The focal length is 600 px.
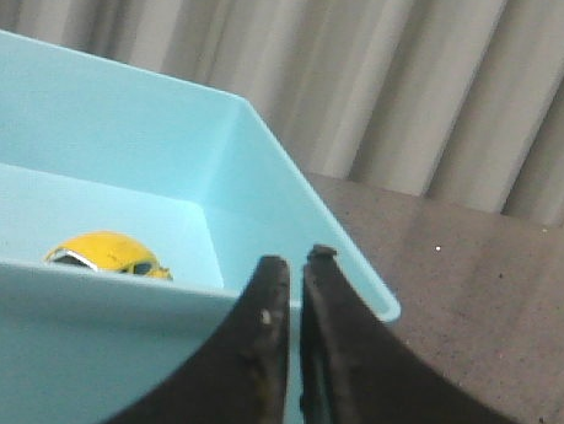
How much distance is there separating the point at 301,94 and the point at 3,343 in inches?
22.46

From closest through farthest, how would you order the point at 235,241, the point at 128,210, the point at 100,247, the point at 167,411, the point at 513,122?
the point at 167,411 < the point at 100,247 < the point at 235,241 < the point at 128,210 < the point at 513,122

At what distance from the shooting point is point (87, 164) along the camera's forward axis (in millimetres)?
452

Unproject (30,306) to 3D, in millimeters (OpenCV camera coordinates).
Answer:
(-72, 27, 179)

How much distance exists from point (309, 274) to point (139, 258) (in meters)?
0.226

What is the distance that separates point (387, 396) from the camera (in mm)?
69

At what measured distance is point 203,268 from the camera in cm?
41.2

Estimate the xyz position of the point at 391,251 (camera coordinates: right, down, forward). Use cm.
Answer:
(10.7, 3.8, 59.4)

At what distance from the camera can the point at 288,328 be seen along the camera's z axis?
85mm

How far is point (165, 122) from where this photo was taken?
0.451m

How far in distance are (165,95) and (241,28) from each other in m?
0.247

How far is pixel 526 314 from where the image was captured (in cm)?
57.2

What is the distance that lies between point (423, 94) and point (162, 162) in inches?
16.06

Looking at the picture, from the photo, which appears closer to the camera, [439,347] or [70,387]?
[70,387]

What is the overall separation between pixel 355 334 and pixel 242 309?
0.016 meters

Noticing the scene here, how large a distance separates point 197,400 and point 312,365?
36 mm

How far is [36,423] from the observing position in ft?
0.667

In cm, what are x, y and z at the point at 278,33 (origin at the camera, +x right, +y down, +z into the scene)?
(-0.4, -19.3, 64.2)

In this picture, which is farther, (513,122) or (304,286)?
(513,122)

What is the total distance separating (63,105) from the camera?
42.8cm

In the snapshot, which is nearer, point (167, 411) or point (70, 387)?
point (167, 411)

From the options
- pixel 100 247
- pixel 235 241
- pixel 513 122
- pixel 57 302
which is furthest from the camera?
pixel 513 122

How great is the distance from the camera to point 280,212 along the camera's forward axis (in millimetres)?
345
